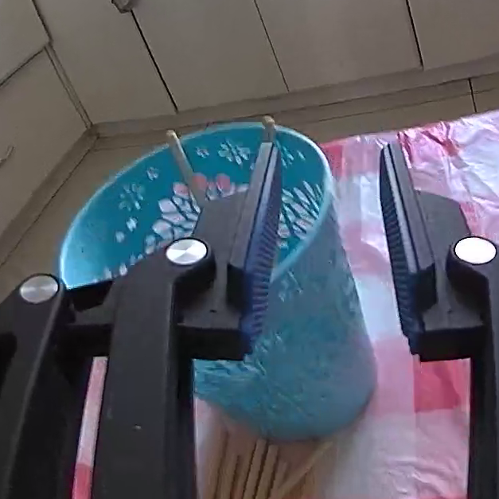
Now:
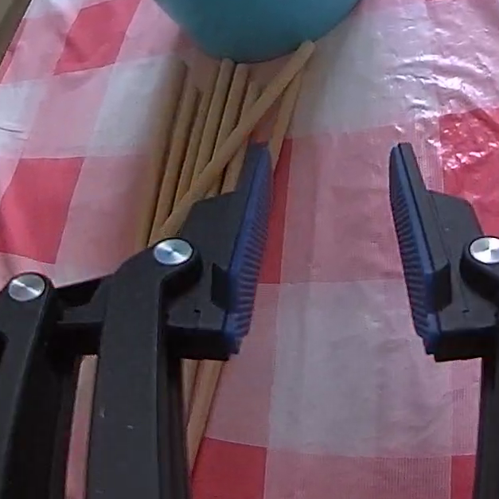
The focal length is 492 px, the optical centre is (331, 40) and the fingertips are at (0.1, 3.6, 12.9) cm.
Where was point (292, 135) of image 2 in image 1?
out of view
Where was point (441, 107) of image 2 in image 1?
[418, 494]
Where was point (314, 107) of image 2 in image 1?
[328, 487]
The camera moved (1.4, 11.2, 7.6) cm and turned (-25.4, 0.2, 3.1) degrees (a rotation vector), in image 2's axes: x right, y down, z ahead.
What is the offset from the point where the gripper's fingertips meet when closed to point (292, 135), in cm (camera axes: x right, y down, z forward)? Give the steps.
Same point in image 1: out of view, so can't triangulate
Depth ≈ 18.5 cm
Right of the camera = (x − centre x) × depth / focal length = (292 − 331) × 18.5 / 492 = -1.5 cm
Down from the camera = (y − centre y) × depth / focal length = (135 − 40) × 18.5 / 492 = 3.6 cm
Offset = (right, down, depth) − fingertips = (-1.5, 3.6, 18.5) − (0.1, 3.6, 12.9) = (-1.6, 0.0, 5.6) cm
Between the fingers? no
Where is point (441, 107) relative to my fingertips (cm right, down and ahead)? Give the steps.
Same point in image 1: (418, 494)
Lens distortion: too large to triangulate
Depth ≈ 17.1 cm
Right of the camera = (x − centre x) × depth / focal length = (441 − 331) × 17.1 / 492 = 3.8 cm
Down from the camera = (y − centre y) × depth / focal length = (107 − 40) × 17.1 / 492 = 2.3 cm
Offset = (right, down, depth) − fingertips = (3.8, 2.3, 17.1) − (0.1, 3.6, 12.9) = (3.7, -1.3, 4.2) cm
Between the fingers? no
